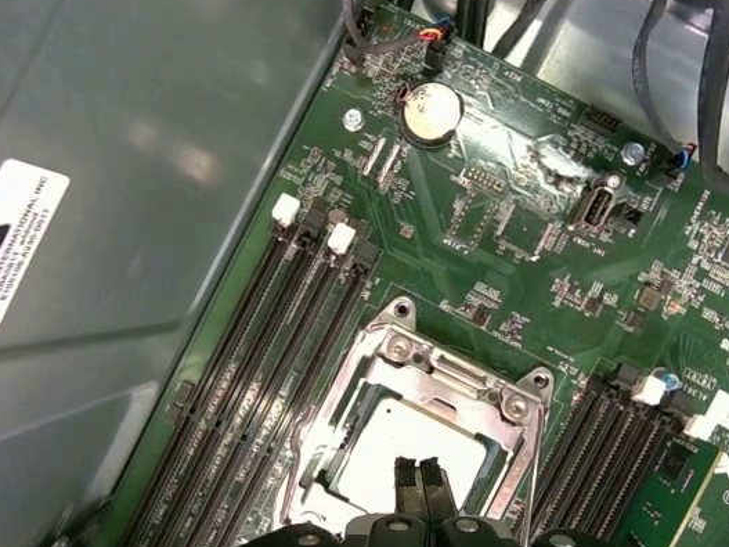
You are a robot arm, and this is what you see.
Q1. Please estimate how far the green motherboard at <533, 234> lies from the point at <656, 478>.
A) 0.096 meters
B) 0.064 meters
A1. A

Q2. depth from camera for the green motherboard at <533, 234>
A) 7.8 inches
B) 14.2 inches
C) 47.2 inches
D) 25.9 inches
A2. A

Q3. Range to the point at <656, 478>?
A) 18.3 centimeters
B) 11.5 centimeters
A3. A

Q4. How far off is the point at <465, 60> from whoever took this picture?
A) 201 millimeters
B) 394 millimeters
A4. A

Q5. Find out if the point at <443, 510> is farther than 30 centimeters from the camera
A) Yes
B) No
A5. B

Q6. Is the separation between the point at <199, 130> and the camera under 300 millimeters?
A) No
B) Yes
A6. B

